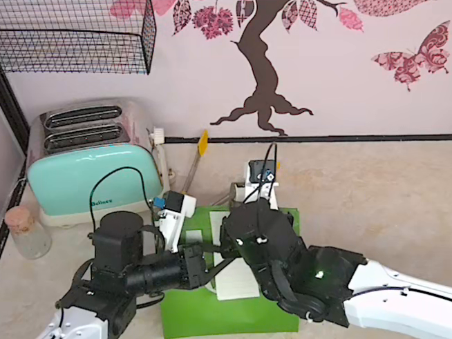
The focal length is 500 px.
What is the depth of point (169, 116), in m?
1.242
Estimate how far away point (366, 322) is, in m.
0.540
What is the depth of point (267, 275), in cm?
59.6
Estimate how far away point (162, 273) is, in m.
0.708
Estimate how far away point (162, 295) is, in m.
0.736
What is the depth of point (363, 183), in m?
1.154
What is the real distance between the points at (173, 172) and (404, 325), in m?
0.738
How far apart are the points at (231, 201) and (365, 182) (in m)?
0.503
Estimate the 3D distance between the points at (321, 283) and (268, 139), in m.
0.730
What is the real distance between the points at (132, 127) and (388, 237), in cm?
58.3
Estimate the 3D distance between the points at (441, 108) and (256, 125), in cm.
46.3
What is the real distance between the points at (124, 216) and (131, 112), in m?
0.422
